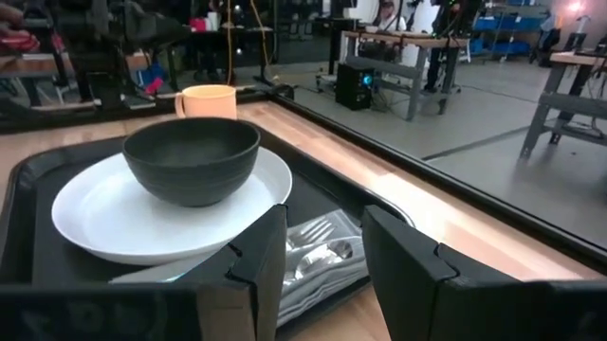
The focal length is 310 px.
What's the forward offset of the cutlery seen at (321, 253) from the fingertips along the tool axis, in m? around 0.131 m
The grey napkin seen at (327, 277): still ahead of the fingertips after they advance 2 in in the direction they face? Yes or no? yes
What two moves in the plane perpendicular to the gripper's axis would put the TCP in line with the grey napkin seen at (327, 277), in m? 0.009 m to the right; 0.103 m down
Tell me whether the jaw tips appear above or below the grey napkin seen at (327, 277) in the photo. above
